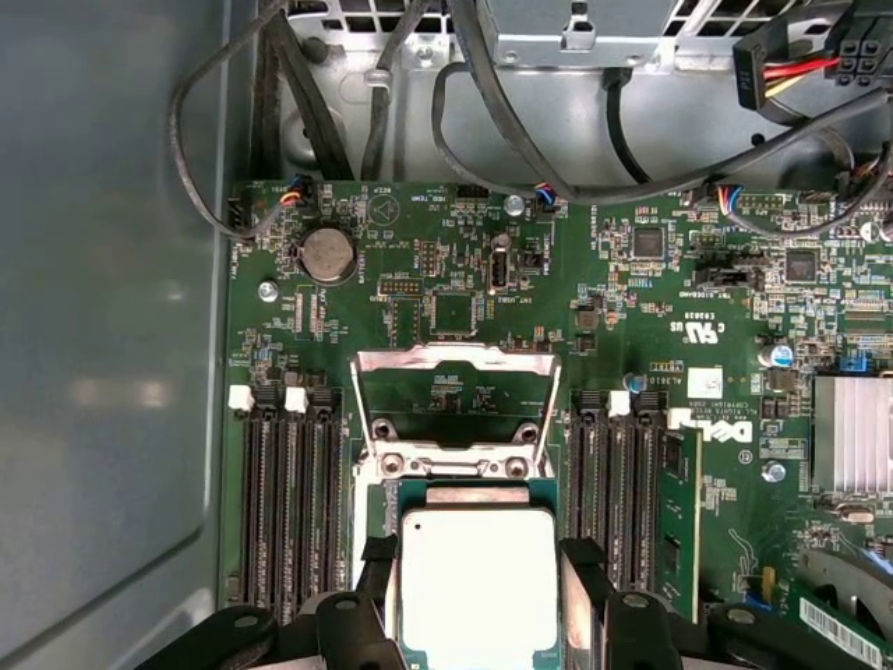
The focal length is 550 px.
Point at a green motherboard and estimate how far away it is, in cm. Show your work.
Position in the image: (699, 335)
Endpoints: (230, 401), (820, 404)
Apparent size = sqrt((820 - 230)^2 + (404 - 401)^2) = 590 px
Physical size ≈ 21.9 cm
Distance from the camera = focal length * physical size / apparent size = 550 * 21.9 / 590 = 20.4 cm
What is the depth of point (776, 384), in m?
0.205
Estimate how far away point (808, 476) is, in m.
0.207
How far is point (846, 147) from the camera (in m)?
0.204
